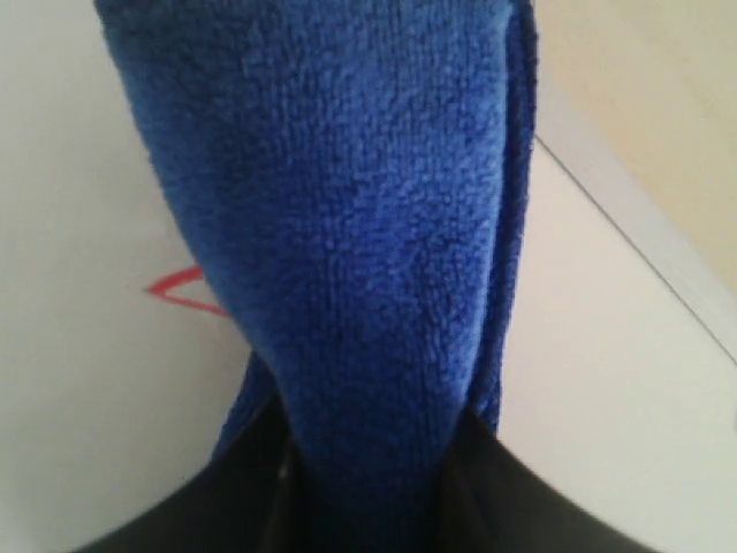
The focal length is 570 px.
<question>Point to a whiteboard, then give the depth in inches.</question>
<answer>(x=599, y=358), 6 inches</answer>
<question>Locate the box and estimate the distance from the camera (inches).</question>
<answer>I can't see the box here.</answer>
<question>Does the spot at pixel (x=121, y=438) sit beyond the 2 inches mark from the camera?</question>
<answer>Yes.</answer>
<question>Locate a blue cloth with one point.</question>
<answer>(x=356, y=232)</answer>
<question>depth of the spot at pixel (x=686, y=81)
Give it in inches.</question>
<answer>Around 7 inches.</answer>
